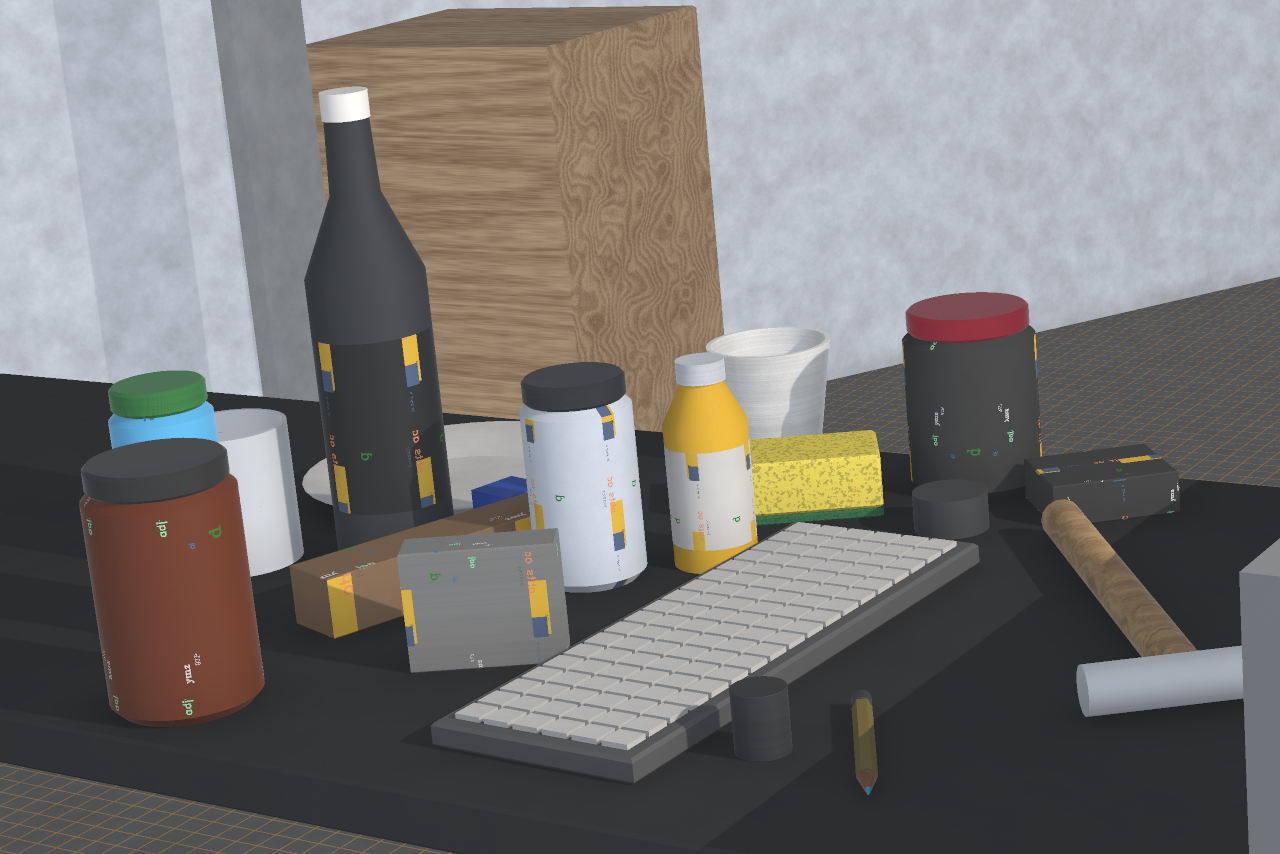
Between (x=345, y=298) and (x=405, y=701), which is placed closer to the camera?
(x=405, y=701)

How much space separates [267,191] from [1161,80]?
2250 millimetres

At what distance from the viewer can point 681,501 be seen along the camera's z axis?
5.454 feet

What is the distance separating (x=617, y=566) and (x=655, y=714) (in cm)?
25.2

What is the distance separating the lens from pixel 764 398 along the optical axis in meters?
1.842

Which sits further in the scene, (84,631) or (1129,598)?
(84,631)

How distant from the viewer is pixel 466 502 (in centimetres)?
184.7

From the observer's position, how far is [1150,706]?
138.8 cm

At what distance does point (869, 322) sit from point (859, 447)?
3.545 meters

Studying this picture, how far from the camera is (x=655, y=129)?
13.916 feet

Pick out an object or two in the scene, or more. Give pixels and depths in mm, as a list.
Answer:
- jar (971, 390): 1736 mm
- cup (777, 378): 1835 mm

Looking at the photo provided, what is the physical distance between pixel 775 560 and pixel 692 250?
2752mm

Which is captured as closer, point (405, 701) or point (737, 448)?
point (405, 701)

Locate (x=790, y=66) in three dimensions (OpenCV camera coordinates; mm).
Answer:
(279, -669, 5087)

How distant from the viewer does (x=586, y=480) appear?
1630mm

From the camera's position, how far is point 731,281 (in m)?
5.118

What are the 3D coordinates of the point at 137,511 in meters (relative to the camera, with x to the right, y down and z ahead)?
(-0.268, 0.045, 1.463)

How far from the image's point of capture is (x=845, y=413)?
197.78 inches
